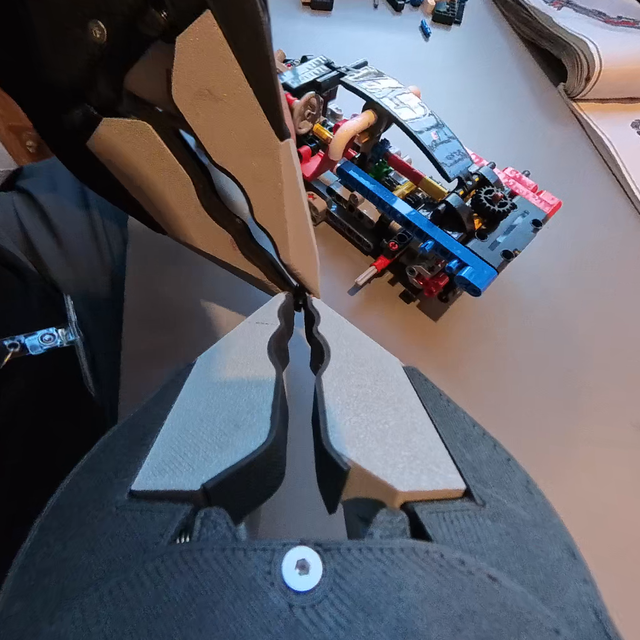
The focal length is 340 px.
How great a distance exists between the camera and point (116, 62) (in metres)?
0.114

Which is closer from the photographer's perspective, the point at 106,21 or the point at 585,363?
the point at 106,21

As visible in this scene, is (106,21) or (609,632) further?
(106,21)

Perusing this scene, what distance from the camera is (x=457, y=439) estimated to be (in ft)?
0.247

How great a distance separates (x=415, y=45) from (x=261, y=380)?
0.413 m

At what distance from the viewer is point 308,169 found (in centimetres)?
22.3

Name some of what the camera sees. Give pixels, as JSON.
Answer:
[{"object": "partly built lego model", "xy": [422, 198]}]

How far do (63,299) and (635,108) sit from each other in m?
0.520

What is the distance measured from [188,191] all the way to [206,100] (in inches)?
1.21

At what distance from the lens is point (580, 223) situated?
10.85 inches

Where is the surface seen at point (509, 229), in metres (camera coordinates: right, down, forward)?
(0.101, -0.048, 0.192)

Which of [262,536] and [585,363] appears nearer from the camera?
[262,536]

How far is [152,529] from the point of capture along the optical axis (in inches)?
2.16

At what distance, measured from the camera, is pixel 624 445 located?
0.644 ft

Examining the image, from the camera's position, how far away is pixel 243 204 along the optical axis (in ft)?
0.559

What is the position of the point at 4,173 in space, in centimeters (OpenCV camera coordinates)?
(-99.4, -46.0, 103.9)

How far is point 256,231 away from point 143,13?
116mm

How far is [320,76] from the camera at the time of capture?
0.207m
